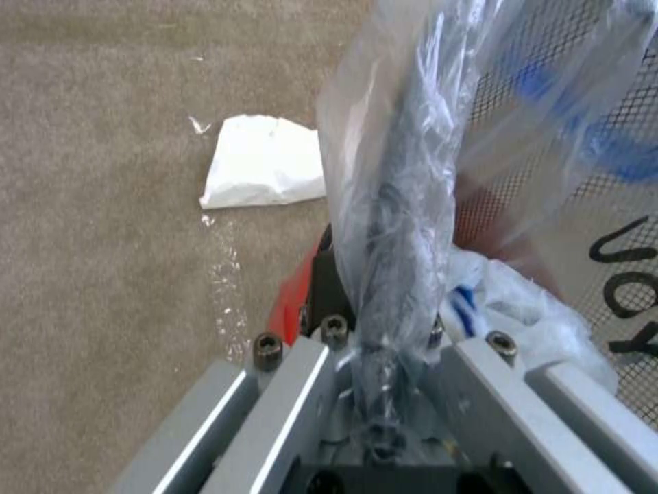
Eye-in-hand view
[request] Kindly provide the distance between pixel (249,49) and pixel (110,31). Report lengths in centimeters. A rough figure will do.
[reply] Approximately 22cm.
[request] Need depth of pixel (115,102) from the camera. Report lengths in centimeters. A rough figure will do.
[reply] Approximately 51cm.
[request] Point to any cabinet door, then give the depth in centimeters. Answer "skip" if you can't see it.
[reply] skip
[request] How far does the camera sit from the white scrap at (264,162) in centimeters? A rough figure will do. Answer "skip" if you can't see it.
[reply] Approximately 51cm.
